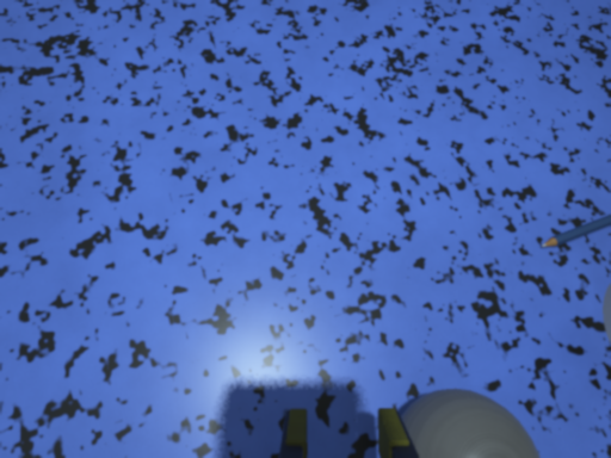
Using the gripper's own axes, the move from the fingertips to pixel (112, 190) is 144 mm to the left, 105 mm up and 102 mm forward.
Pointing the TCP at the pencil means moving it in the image up.
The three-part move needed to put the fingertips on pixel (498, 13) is 155 mm to the right, 273 mm up and 207 mm forward.
